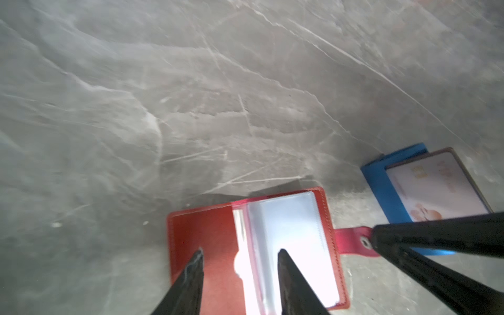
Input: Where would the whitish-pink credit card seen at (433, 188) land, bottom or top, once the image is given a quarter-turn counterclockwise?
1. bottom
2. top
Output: 2. top
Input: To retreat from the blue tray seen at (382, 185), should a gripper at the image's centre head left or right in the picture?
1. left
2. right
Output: 1. left
